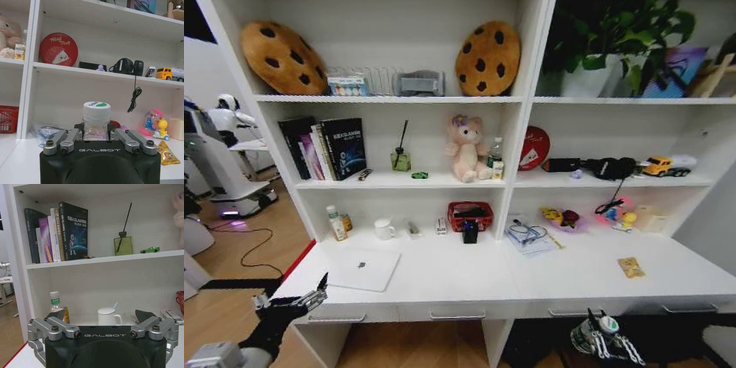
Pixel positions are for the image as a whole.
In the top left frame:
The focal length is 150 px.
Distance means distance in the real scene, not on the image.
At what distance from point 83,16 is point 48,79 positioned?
0.405m

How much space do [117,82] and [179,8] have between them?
1.880ft

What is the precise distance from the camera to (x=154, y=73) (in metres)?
1.041

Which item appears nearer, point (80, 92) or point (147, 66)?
point (80, 92)

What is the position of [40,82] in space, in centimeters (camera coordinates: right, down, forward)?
(-30.2, -5.5, 86.5)

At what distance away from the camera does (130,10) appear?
2.480ft

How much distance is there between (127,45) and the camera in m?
1.002

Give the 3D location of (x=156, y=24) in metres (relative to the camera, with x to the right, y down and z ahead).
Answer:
(0.363, -0.383, 0.856)

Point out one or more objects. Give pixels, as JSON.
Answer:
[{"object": "small clear bottle", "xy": [96, 121]}]

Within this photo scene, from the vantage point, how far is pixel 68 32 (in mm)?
903

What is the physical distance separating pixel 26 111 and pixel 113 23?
0.685m

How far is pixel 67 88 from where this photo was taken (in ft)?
2.965

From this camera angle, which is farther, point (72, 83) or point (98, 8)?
point (72, 83)

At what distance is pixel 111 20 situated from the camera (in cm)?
85.8

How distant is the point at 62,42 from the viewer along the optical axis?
827 millimetres

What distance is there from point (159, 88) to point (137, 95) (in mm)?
420

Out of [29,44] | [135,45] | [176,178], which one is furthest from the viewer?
[135,45]

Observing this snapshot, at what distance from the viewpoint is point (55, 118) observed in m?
0.886
